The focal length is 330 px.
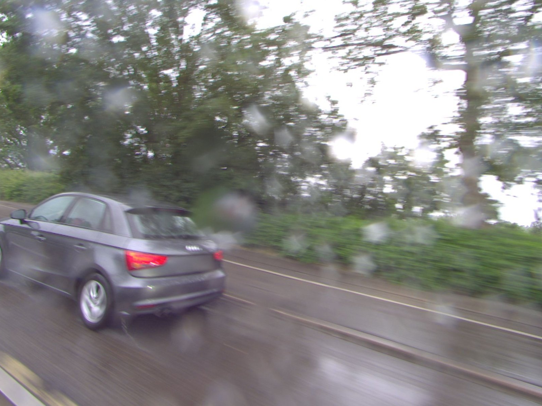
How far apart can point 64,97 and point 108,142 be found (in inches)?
91.5

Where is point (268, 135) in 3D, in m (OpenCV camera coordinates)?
(-0.10, -2.32, 11.98)

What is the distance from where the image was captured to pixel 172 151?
476 inches

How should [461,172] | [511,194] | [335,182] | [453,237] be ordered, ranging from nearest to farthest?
[453,237]
[461,172]
[335,182]
[511,194]

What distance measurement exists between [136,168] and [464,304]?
12.2 meters

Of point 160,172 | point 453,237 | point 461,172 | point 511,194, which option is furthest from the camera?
point 511,194

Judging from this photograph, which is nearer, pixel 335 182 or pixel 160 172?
pixel 335 182

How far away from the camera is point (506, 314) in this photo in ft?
20.1

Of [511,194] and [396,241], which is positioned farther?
[511,194]

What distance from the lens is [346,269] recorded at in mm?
8639

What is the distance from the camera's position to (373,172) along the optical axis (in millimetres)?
13862

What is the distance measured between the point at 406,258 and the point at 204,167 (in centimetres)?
733

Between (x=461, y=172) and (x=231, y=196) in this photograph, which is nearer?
(x=461, y=172)

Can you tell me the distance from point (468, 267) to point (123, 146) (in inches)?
510

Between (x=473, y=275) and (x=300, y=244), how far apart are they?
4.19 meters

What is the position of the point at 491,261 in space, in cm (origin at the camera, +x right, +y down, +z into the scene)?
(465, 119, 687)

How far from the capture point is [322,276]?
773 centimetres

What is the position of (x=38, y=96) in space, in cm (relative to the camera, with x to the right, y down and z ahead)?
(-743, -326, 1102)

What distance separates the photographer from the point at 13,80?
11051mm

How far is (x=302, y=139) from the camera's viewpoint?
44.2ft

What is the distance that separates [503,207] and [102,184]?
15.9 meters

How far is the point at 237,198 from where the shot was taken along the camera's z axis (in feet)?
38.2

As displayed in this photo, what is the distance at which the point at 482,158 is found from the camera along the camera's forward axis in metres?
7.90
